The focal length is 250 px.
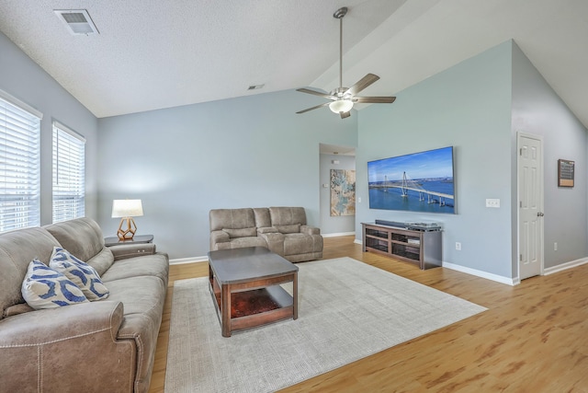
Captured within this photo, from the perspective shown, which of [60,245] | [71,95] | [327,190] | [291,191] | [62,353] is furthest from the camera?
[327,190]

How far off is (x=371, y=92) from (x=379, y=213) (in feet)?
8.29

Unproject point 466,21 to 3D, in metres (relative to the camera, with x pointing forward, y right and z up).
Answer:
(3.15, 2.15, 2.18)

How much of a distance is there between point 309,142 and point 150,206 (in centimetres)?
334

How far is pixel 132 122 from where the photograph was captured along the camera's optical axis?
166 inches

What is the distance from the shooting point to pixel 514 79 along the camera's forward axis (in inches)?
131

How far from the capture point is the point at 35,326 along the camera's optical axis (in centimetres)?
124

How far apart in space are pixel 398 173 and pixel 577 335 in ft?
10.5

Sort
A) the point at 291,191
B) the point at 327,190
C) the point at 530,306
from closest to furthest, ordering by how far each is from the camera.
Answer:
the point at 530,306 < the point at 291,191 < the point at 327,190

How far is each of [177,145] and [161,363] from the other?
3.57 meters

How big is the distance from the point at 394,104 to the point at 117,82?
4.66 m

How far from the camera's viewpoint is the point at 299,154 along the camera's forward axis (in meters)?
5.45

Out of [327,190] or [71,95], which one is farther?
[327,190]

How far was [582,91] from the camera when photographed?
3.71 meters

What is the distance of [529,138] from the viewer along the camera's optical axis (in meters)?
3.53

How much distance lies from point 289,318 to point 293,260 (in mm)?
1956

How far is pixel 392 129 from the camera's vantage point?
5.12 meters

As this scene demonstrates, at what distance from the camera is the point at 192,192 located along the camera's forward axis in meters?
4.59

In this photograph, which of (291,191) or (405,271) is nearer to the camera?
(405,271)

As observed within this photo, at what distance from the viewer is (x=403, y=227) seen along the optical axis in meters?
4.38

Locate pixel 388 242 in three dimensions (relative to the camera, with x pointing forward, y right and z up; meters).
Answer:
(4.69, 1.75, -0.85)

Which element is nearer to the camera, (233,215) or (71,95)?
(71,95)

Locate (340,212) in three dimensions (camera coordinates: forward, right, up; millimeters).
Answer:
(7387, 1356, -456)
